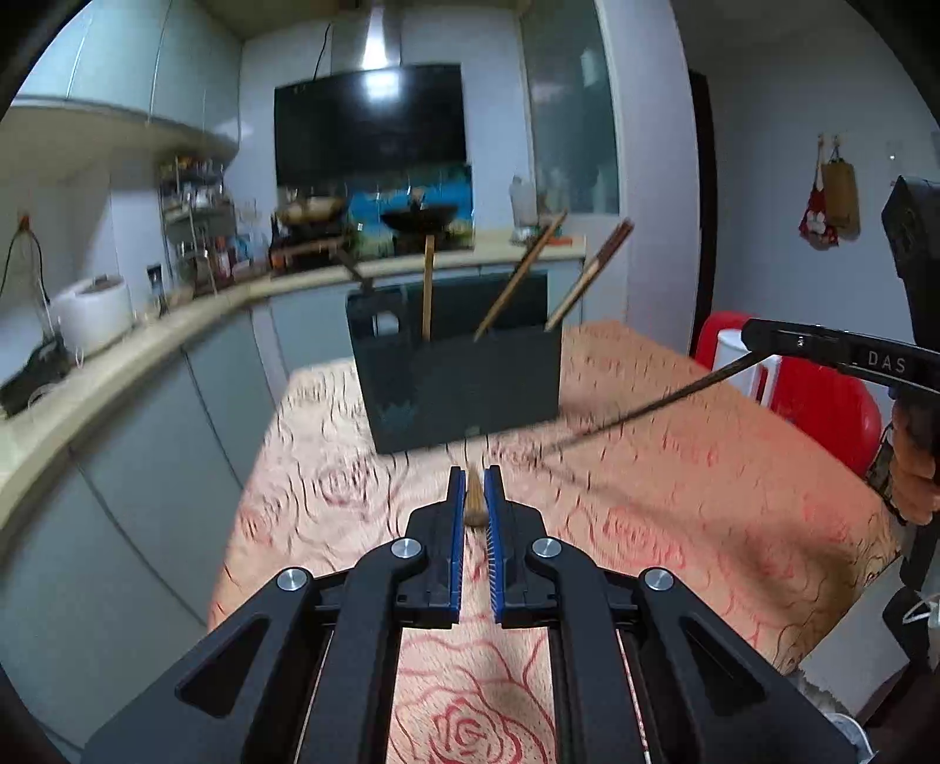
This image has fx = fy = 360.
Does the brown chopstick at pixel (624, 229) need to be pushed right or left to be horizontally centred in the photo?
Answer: left
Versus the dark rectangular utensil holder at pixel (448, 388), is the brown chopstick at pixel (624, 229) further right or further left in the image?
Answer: right
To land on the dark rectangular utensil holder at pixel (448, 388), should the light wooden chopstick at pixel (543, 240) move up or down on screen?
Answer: down
